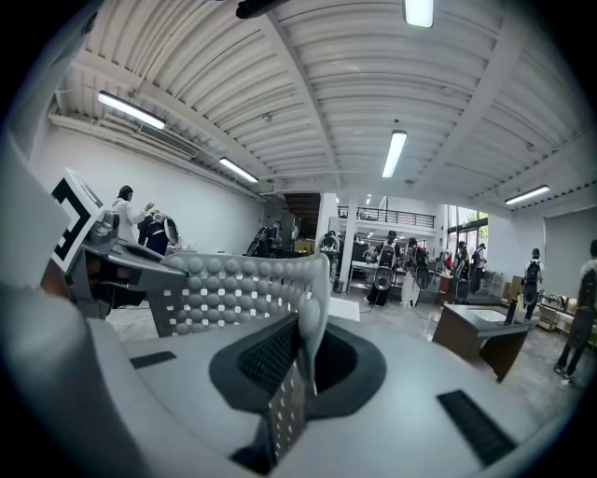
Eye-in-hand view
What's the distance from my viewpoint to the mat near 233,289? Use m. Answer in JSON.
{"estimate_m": 0.20}
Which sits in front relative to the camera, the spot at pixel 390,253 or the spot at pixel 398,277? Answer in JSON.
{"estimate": "spot at pixel 390,253"}
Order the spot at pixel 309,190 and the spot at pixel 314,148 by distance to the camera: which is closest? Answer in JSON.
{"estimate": "spot at pixel 314,148"}
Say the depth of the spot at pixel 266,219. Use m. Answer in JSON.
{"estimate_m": 5.30}
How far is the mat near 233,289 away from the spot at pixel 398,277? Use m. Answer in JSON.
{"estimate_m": 3.65}
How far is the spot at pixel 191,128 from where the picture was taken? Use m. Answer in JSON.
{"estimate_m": 1.77}
